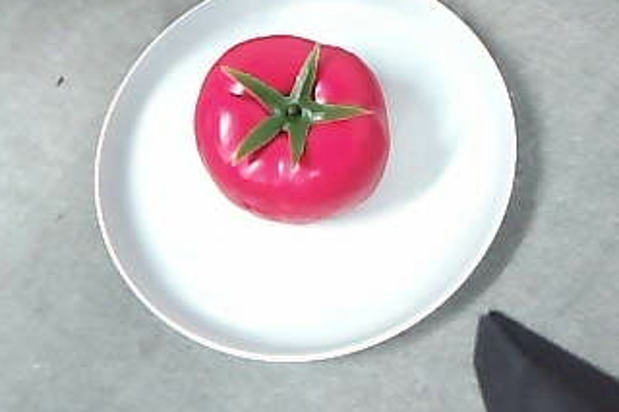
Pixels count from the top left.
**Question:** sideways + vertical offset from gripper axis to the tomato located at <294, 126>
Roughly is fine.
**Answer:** right by 4 cm, down by 5 cm

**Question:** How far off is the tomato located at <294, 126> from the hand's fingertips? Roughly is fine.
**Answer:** 22 cm

